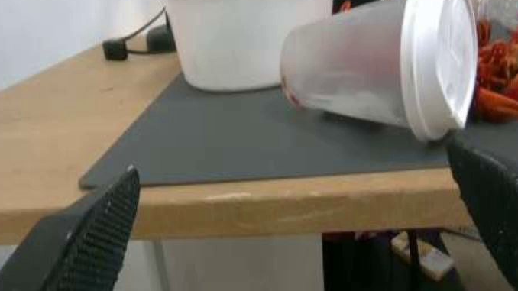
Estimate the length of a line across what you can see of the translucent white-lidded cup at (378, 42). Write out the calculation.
Actual size ≈ 13.2 cm
Edges: (310, 23), (477, 70)
Apparent size = √((477 - 310)² + (70 - 23)²) = 173 px
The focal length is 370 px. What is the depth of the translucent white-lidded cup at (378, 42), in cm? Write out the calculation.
Depth = focal length × actual size / apparent size = 370 × 13.2 / 173 = 28.2 cm
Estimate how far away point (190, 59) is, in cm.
43.6
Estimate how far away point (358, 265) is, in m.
1.277
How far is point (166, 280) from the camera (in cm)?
105.8
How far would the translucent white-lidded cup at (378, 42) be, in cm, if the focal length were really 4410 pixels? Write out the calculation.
Depth = focal length × actual size / apparent size = 4410 × 13.2 / 173 = 336.5 cm
